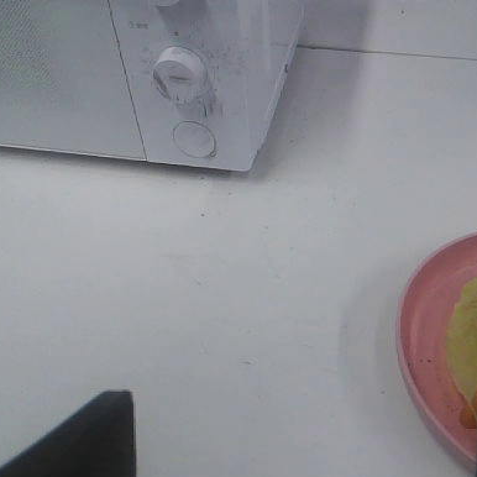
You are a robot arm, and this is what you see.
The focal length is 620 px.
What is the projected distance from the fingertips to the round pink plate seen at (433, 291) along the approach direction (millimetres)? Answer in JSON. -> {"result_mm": 303}
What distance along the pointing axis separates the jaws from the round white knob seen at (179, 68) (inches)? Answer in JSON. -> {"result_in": 14.6}
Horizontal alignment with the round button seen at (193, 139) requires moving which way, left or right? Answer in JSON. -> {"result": "left"}
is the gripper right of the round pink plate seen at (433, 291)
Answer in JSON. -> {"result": false}
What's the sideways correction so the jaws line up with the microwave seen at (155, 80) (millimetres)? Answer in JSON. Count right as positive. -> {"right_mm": -105}
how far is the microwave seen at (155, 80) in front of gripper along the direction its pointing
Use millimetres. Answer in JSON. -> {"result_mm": 379}
